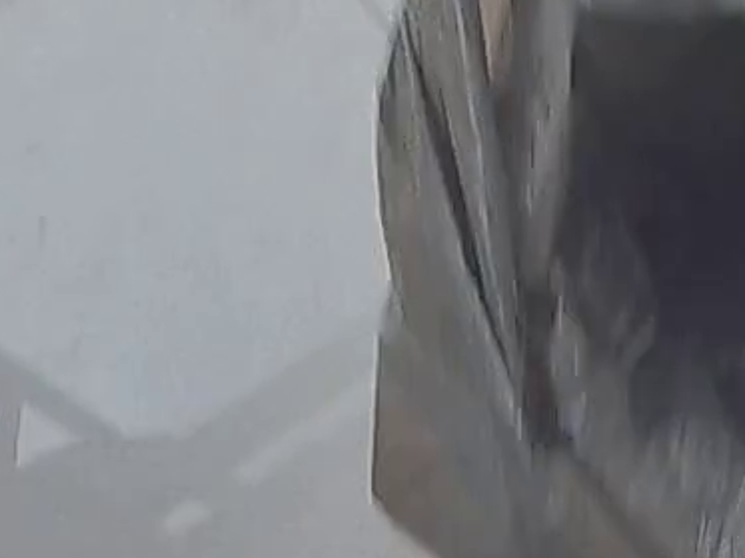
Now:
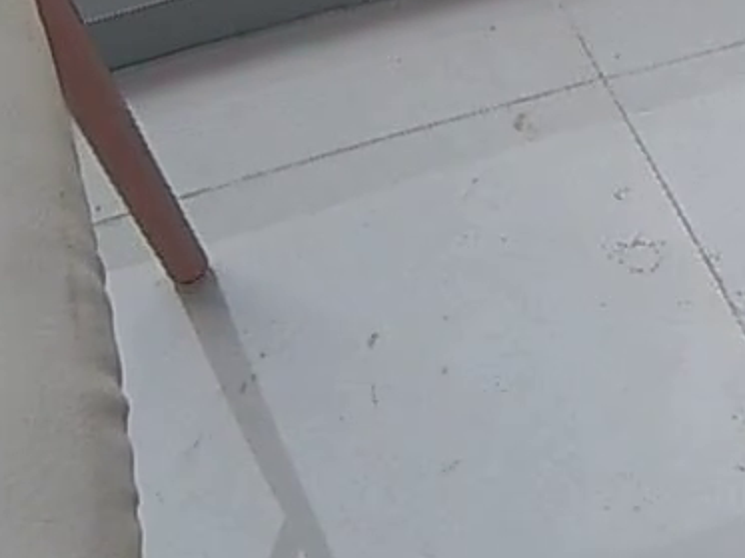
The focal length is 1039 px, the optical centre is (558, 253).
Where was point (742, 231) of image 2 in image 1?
out of view
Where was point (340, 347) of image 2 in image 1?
out of view
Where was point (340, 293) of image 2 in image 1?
out of view
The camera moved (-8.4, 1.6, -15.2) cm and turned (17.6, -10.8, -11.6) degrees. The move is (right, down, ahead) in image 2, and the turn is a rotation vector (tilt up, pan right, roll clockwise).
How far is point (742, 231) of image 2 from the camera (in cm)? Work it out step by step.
Match in image 1: out of view, so can't triangulate
Estimated depth ≈ 66.4 cm
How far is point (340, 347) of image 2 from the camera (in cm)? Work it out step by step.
Match in image 1: out of view, so can't triangulate
Estimated depth ≈ 61.0 cm
